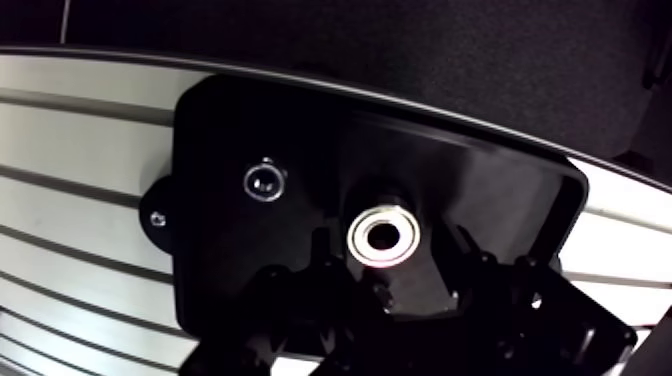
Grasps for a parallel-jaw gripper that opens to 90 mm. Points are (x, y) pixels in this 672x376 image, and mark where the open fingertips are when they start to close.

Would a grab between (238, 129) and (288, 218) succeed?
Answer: Yes

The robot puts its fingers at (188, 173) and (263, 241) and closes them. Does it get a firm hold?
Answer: No

